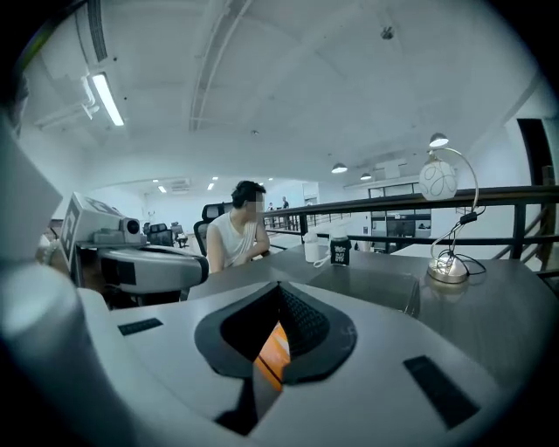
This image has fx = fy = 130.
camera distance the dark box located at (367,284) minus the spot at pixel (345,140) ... -3.41 meters
